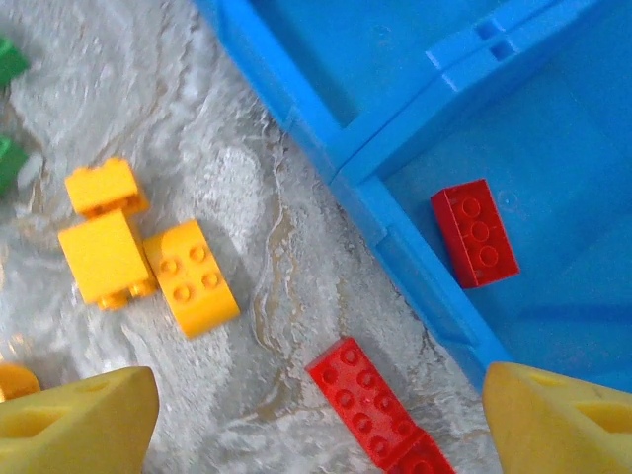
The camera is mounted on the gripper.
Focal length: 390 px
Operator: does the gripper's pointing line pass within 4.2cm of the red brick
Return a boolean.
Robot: false
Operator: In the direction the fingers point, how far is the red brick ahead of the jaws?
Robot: 8.4cm
